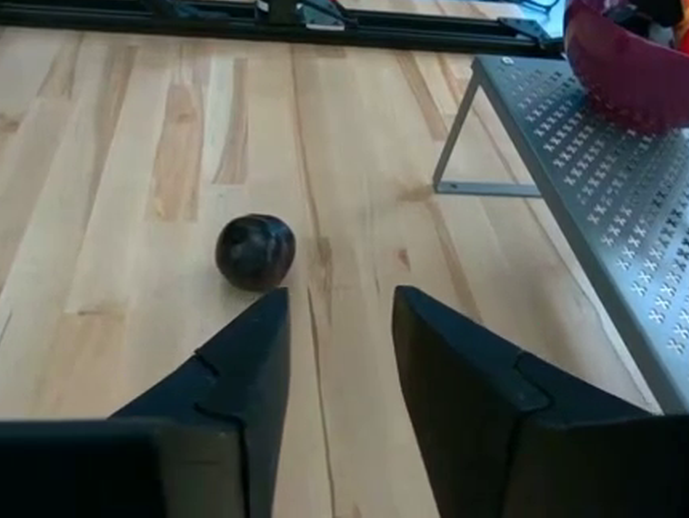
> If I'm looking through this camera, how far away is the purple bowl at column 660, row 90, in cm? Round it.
Approx. 30cm
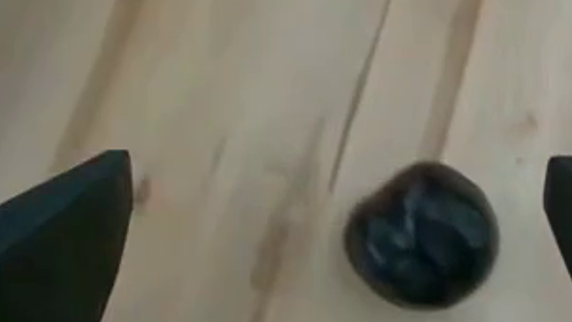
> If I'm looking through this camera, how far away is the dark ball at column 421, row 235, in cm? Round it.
Approx. 22cm
